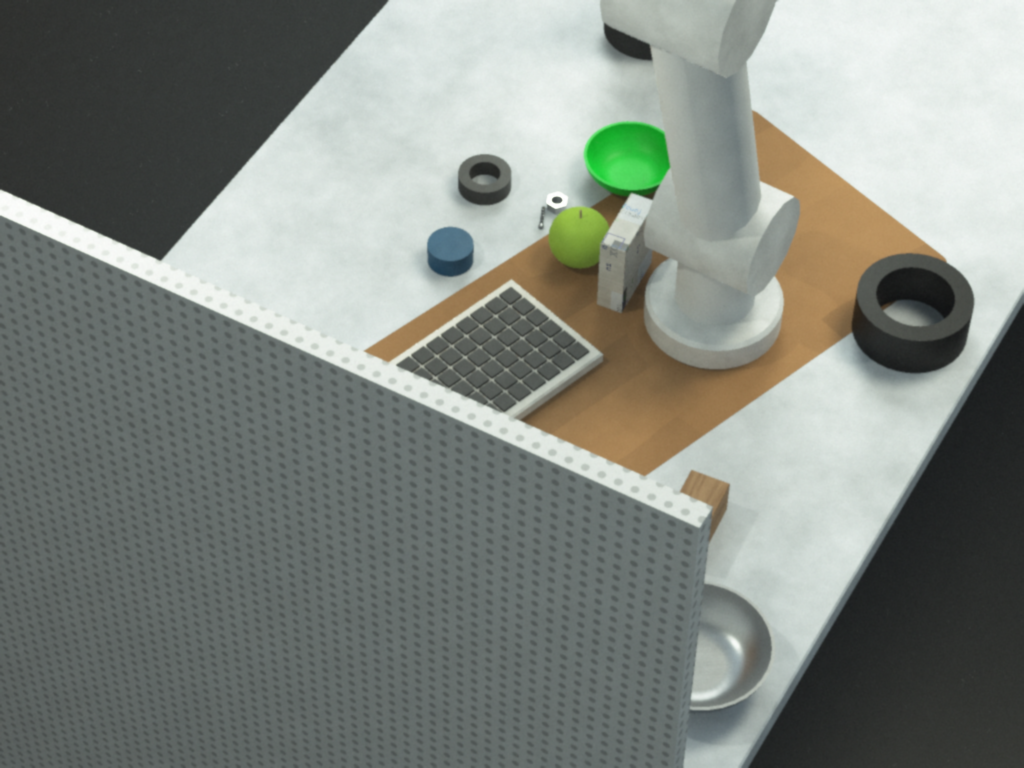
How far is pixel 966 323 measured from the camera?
102.97 inches

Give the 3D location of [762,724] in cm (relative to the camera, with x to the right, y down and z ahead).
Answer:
(21.7, 29.6, 238.0)

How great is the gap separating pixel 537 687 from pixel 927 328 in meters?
0.714

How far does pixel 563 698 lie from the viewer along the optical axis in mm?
2064

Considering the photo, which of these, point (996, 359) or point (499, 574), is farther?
point (996, 359)

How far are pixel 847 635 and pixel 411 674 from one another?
1.131m

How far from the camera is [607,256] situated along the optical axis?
262.9 centimetres

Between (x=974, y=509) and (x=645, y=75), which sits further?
(x=974, y=509)

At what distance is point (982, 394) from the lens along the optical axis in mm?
3419

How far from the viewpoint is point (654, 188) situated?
2753mm

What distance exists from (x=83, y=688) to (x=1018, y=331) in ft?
4.857

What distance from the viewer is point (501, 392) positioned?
2595 millimetres

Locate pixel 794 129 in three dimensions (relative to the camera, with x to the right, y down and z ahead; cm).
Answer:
(29.3, -26.4, 284.7)

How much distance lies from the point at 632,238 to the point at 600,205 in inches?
6.21

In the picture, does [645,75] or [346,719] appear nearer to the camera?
[346,719]

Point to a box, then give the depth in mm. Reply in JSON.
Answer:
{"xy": [624, 255], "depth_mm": 2617}

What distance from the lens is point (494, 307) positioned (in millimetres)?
2661

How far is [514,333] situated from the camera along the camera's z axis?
2.640 meters
